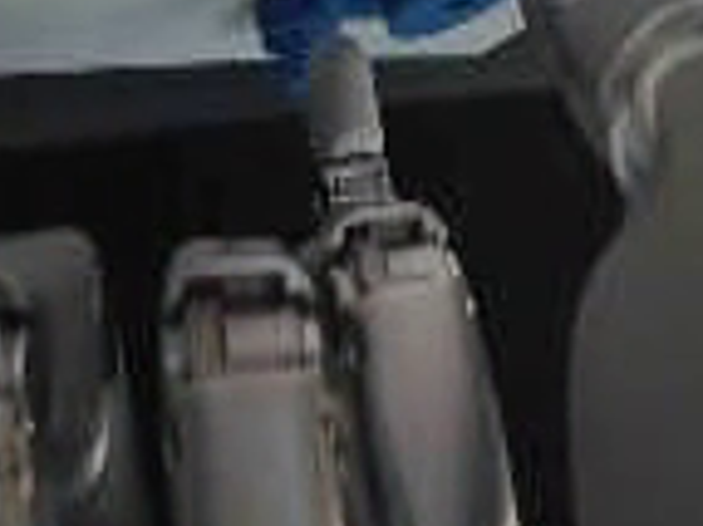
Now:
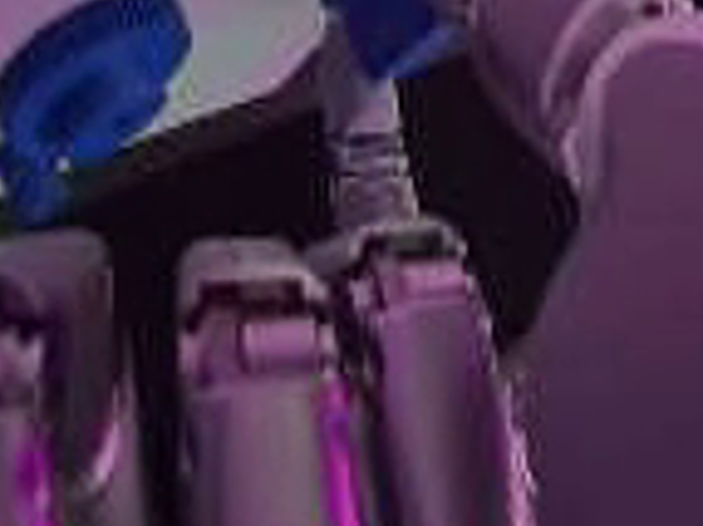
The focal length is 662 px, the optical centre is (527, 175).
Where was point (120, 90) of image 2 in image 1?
out of view
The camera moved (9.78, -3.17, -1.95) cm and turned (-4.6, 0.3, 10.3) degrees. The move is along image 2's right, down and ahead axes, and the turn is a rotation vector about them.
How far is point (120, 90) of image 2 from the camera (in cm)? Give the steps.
Match in image 1: out of view, so can't triangulate
Depth ~ 16.8 cm
